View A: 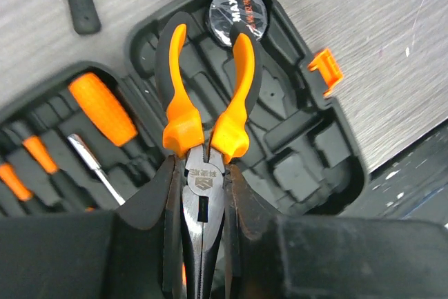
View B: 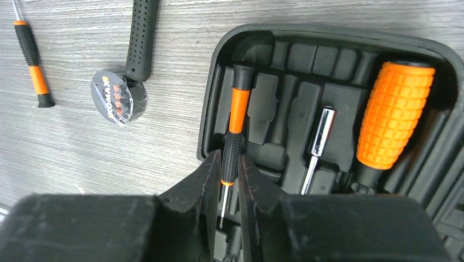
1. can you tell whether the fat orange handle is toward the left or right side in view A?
Left
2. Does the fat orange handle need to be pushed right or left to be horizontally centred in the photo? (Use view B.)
Left
